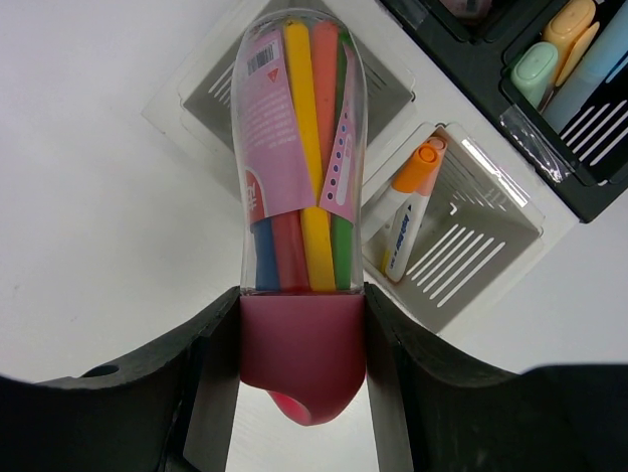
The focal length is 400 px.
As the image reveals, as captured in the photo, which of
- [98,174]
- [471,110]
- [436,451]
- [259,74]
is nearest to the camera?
[436,451]

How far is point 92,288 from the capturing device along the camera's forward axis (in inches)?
12.84

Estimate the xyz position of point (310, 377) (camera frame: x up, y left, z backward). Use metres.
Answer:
(-0.041, 0.001, -0.116)

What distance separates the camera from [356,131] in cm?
13.3

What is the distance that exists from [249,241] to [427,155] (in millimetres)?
99

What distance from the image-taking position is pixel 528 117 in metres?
0.18

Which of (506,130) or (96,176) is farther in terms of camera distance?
(96,176)

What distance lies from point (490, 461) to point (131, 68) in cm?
33.2

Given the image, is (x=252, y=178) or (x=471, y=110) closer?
(x=252, y=178)

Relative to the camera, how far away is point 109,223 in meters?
0.32

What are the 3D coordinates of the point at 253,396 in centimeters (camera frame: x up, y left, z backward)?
(-14.0, 5.3, -34.7)

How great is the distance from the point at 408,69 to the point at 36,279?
32.5 centimetres

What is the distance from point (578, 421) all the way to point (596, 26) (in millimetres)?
214

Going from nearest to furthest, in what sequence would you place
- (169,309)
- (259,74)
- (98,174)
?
(259,74) < (98,174) < (169,309)

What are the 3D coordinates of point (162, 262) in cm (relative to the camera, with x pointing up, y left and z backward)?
(-2.1, 12.3, -32.3)

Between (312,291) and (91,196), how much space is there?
0.863ft

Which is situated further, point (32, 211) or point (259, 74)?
point (32, 211)

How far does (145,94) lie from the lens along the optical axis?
0.982 feet

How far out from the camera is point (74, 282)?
325mm

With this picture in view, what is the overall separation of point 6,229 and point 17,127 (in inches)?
3.20

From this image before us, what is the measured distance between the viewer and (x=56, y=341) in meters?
0.33

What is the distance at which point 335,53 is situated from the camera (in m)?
0.13

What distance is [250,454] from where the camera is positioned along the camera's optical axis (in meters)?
0.36
